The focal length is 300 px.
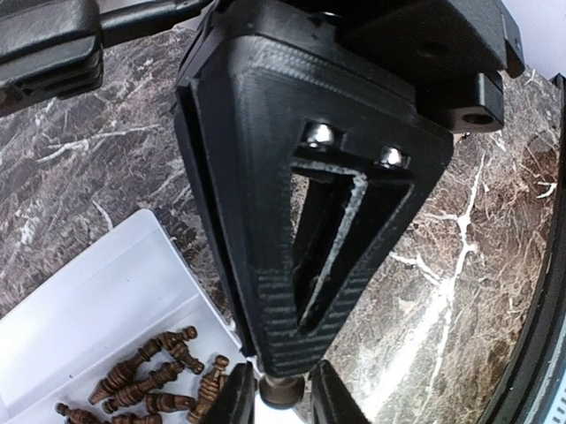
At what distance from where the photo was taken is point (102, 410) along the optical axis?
18.5 centimetres

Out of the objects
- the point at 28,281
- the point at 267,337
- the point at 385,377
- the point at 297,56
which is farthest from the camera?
the point at 28,281

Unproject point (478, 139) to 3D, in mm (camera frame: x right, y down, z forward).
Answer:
(240, -87, 295)

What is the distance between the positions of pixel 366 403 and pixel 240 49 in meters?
0.24

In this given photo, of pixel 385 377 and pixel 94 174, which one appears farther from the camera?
pixel 94 174

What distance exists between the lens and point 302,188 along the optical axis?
0.27m

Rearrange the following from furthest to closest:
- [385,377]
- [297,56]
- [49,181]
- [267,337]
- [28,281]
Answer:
[49,181], [28,281], [385,377], [267,337], [297,56]

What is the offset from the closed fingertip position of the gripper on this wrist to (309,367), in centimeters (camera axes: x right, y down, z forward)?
(0.8, -0.8, -1.1)

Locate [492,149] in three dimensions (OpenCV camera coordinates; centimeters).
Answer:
(25.5, -7.5, 29.0)

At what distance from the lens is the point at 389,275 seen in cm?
23.6

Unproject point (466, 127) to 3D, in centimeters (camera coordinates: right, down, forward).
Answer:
(4.9, -2.2, 6.5)

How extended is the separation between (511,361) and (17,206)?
1.786 ft

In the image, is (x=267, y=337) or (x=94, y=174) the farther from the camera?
(x=94, y=174)

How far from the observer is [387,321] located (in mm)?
221

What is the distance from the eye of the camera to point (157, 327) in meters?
0.21

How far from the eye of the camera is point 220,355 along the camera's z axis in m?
0.20

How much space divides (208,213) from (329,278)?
0.04 m

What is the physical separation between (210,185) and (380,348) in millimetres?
204

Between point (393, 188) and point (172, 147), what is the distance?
10.23 inches

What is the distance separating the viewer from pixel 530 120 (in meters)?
0.31

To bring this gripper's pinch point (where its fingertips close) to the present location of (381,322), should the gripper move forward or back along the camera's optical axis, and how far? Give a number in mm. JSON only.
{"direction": "forward", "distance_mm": 129}

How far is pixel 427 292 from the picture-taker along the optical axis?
0.23 m

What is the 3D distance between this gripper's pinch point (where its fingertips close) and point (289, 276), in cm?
4.7

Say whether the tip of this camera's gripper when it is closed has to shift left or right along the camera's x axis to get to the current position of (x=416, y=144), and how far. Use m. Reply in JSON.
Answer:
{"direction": "right", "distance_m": 0.032}

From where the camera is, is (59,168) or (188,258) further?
(59,168)

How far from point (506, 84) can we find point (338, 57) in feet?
1.57

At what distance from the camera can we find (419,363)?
206 mm
